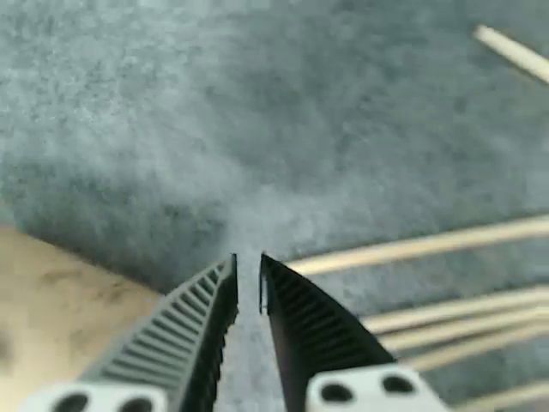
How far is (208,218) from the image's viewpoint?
5.98 inches

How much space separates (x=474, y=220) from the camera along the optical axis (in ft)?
0.493

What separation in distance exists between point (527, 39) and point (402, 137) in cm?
5.2

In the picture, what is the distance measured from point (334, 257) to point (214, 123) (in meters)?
0.070

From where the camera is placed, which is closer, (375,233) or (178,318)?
(178,318)

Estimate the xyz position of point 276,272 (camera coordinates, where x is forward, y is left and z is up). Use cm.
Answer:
(11.6, -0.3, -2.1)

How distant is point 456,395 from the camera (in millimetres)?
185

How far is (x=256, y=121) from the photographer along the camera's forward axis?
140mm

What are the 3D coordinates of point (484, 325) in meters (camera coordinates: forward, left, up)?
(0.163, -0.091, -0.051)

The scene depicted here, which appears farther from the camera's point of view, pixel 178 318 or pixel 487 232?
pixel 487 232

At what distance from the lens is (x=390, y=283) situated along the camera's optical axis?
15.7 cm

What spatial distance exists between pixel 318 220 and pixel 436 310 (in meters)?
0.063

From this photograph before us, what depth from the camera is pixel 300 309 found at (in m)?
0.100

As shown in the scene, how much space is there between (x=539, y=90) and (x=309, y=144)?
8.0cm

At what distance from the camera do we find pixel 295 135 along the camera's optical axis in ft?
0.462

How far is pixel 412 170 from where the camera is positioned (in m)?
0.144

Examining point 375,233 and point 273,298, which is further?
point 375,233

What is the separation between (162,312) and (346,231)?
0.081 meters

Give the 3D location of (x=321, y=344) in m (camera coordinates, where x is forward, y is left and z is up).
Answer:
(0.087, -0.012, -0.032)

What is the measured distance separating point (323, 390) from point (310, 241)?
0.280 feet

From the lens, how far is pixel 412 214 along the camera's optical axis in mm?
150
